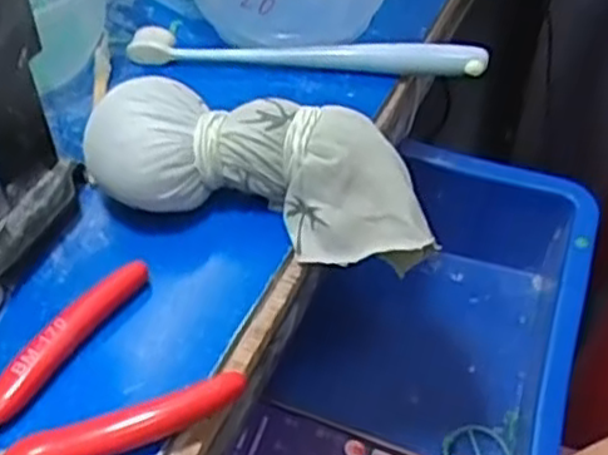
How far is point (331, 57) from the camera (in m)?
0.42
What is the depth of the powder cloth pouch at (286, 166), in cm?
34.2
